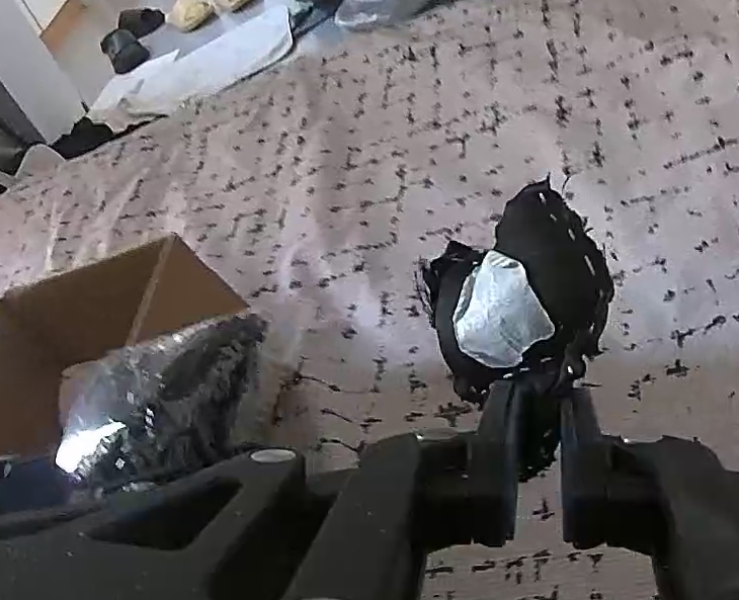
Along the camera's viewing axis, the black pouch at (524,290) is 14.8 centimeters out.
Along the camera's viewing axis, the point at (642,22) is 43.2 centimeters out.
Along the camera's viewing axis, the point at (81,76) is 226.8 centimeters out.
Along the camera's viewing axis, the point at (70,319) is 39.9 centimeters out.
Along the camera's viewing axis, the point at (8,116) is 176.2 centimeters out.
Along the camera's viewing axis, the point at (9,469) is 19.4 centimeters out.
